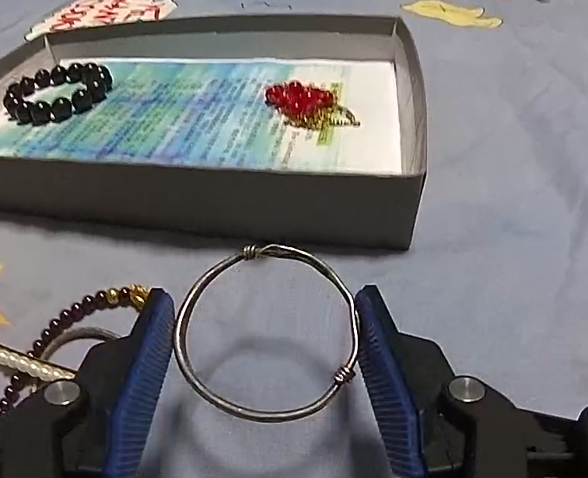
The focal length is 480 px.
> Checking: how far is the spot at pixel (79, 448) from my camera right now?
68 millimeters
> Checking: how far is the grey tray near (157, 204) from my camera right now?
186 millimeters
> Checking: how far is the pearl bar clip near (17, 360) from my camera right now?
154 millimeters
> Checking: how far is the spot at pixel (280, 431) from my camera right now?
136 millimeters
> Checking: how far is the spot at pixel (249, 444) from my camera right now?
135 millimeters
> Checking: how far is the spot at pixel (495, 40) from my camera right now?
356 millimeters
